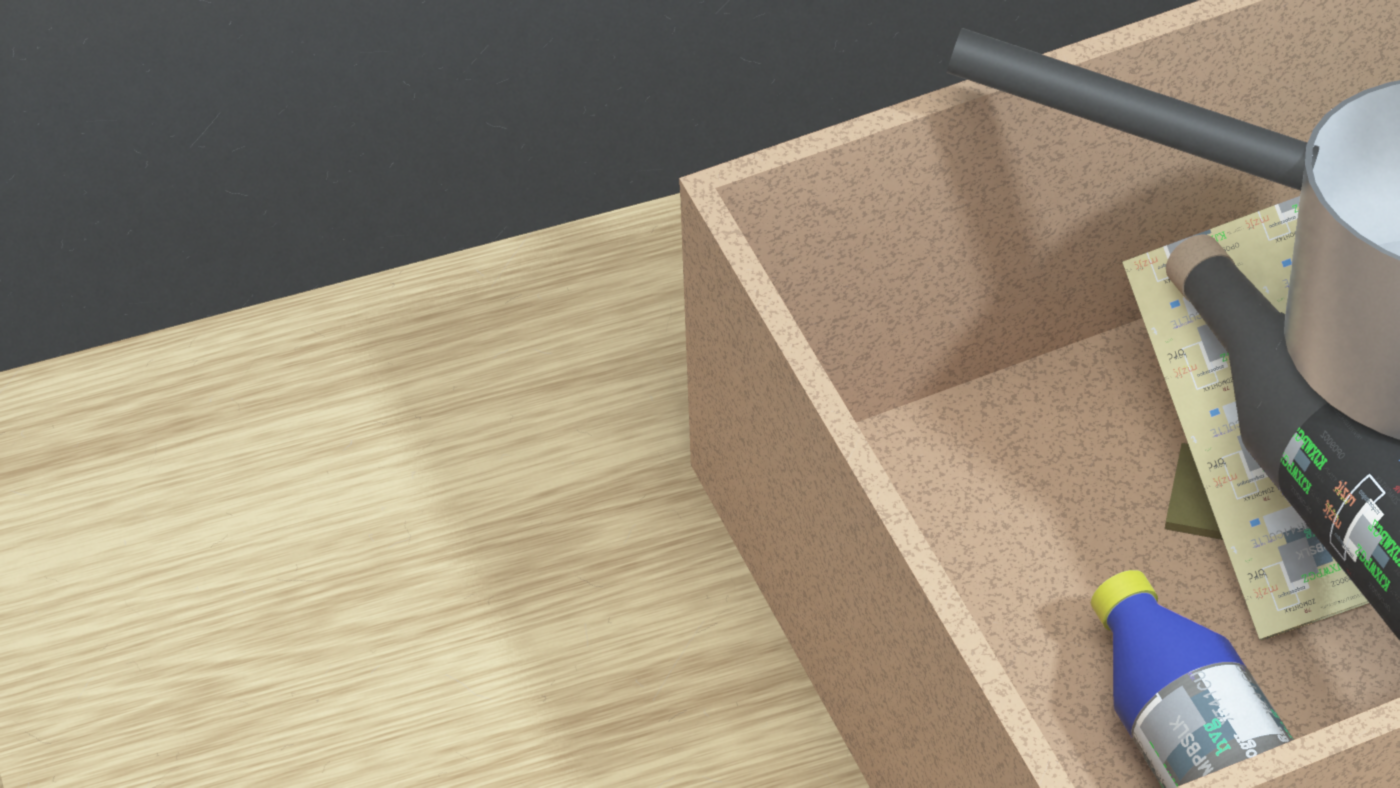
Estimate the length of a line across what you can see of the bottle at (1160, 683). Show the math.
True span: about 6.3 cm
Edge pixels: (1116, 711), (1229, 641)
Apparent span = sqrt((1229 - 1116)^2 + (711 - 641)^2) = 133 px
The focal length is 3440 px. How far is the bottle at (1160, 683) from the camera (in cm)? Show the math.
Distance = focal length * true span / apparent span = 3440 * 6.3 / 133 = 162.9 cm
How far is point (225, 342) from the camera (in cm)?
183.0
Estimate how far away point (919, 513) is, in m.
1.747
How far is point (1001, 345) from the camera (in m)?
1.787
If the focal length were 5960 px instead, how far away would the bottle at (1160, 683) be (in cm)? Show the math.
Distance = focal length * true span / apparent span = 5960 * 6.3 / 133 = 282.3 cm
